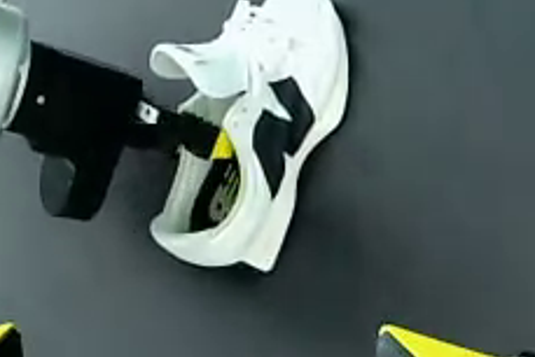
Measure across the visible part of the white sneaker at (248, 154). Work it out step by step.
Physical span ≈ 24.1 cm
Edge pixels: (247, 262), (250, 5)
Span in pixels = √((250 - 247)² + (262 - 5)²) = 257 px
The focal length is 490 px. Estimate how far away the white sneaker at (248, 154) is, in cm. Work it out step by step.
Depth = focal length × physical span / span in pixels = 490 × 24.1 / 257 = 45.9 cm
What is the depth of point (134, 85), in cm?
32.1
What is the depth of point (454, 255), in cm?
36.0
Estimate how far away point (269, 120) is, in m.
0.407
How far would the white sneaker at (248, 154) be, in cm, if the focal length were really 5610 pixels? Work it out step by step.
Depth = focal length × physical span / span in pixels = 5610 × 24.1 / 257 = 526.1 cm
